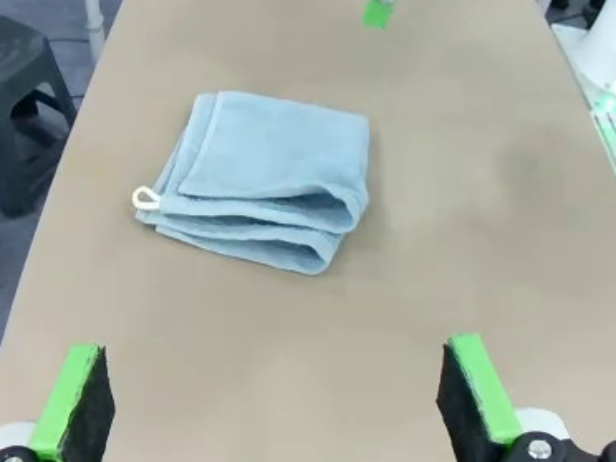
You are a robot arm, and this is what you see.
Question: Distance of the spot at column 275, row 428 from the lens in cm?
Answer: 42.4

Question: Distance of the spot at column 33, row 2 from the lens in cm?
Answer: 212.6

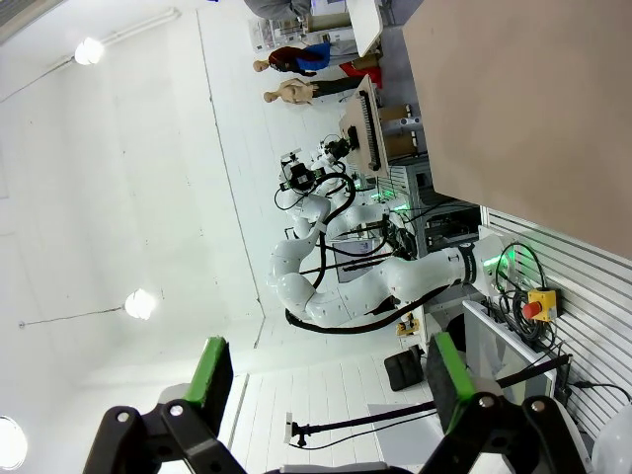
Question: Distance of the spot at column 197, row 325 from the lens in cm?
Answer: 546.3

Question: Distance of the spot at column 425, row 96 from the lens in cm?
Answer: 106.3

